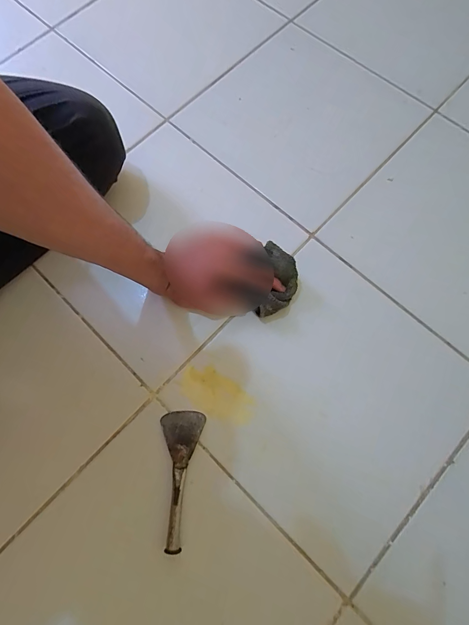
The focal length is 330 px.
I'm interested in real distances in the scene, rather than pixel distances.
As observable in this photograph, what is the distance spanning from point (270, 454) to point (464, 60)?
830 millimetres

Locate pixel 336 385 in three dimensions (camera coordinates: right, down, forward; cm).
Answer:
(12.6, 9.1, 41.0)

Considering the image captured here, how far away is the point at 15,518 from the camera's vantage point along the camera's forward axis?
0.399 meters

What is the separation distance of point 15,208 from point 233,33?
64.7 cm

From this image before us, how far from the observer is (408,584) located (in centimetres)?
34.5

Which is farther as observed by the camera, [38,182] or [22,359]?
[22,359]

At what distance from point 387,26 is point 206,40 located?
37.0 centimetres

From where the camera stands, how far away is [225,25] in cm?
63.5

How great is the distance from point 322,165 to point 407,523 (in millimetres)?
513

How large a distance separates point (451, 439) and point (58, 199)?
0.456 m

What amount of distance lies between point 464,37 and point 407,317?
0.607m

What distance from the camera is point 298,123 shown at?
55.5cm

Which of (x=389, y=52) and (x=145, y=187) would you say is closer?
(x=145, y=187)

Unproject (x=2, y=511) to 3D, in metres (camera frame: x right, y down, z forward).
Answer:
(-0.279, 0.240, 0.400)

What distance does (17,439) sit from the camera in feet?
1.453

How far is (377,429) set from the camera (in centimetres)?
39.2

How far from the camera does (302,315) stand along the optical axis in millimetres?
430

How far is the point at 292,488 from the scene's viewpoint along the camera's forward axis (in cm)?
37.7

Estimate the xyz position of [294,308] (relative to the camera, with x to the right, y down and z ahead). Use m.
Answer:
(0.078, -0.006, 0.432)

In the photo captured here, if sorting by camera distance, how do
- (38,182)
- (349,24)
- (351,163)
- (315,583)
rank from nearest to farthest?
1. (38,182)
2. (315,583)
3. (351,163)
4. (349,24)

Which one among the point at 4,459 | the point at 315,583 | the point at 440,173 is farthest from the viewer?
the point at 440,173

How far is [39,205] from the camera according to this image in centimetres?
21.3

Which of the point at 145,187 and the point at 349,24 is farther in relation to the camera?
the point at 349,24
